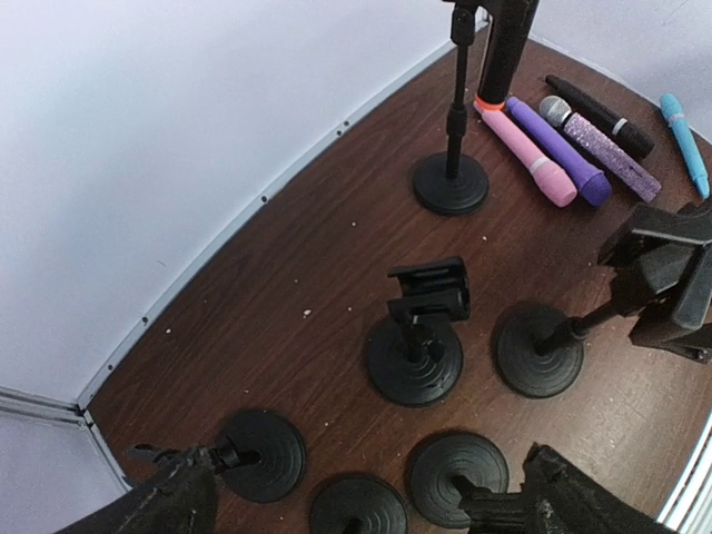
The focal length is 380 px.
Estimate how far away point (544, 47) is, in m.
0.642
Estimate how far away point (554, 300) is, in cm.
43.4
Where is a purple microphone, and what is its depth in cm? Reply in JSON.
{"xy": [590, 178], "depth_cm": 44.9}
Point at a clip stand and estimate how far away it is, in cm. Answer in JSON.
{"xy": [414, 361], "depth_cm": 40.1}
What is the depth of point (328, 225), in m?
0.520
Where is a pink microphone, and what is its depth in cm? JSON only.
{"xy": [552, 178], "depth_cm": 46.2}
